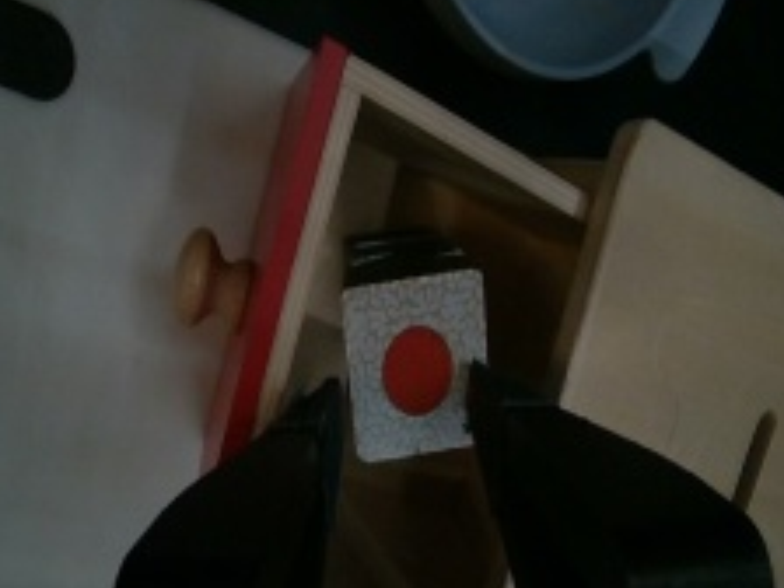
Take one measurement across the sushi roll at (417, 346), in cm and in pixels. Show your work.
Real size ≈ 3.7 cm
Edge pixels: (344, 346), (484, 346)
Size in pixels = 484 - 344 = 140 px
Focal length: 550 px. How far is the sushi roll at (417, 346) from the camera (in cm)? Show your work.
Depth = focal length × real size / size in pixels = 550 × 3.7 / 140 = 14.5 cm
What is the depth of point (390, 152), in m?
0.209
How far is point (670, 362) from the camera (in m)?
0.162
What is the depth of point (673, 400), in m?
0.165
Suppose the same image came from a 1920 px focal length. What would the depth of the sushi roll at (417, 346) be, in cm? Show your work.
Depth = focal length × real size / size in pixels = 1920 × 3.7 / 140 = 50.7 cm
